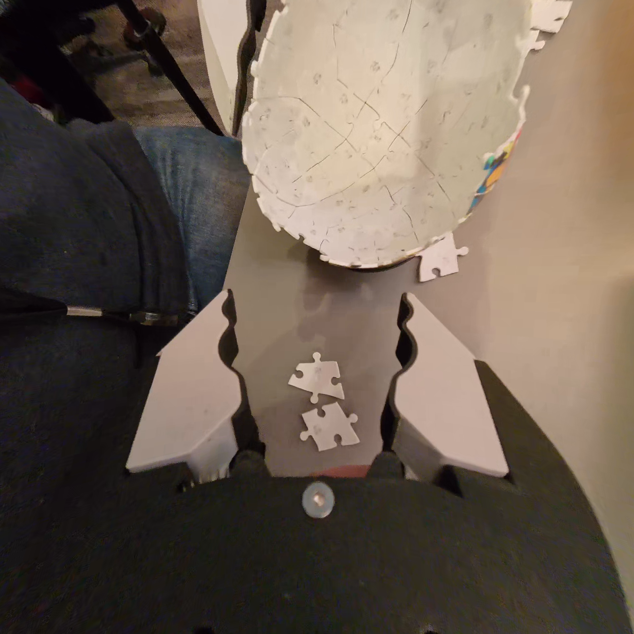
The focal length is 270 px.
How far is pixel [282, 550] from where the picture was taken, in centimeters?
4.3 cm.
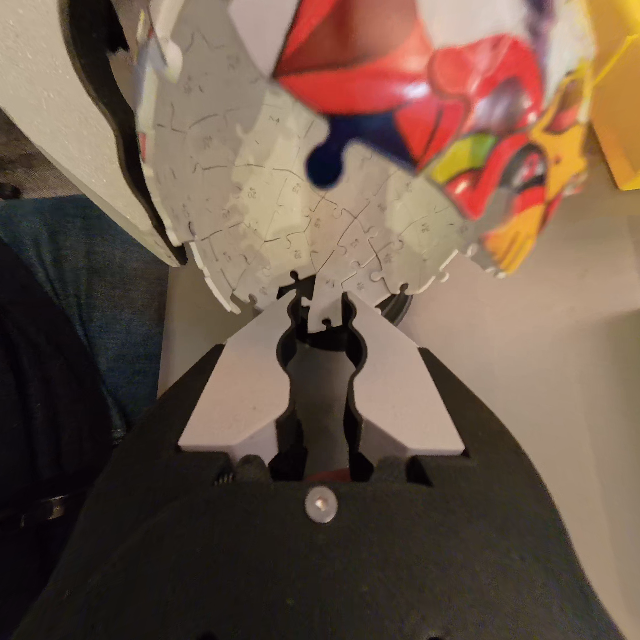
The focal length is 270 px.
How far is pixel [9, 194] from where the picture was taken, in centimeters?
105.8 cm.
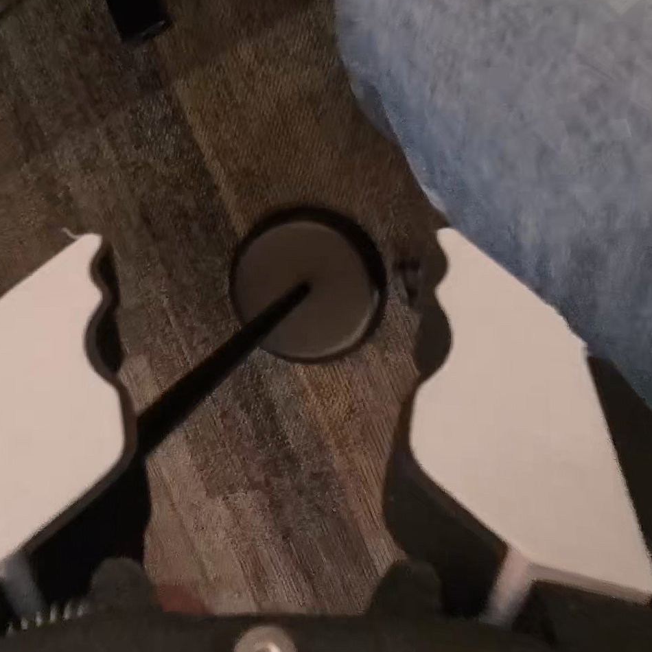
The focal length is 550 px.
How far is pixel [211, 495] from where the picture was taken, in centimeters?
101.0 cm.
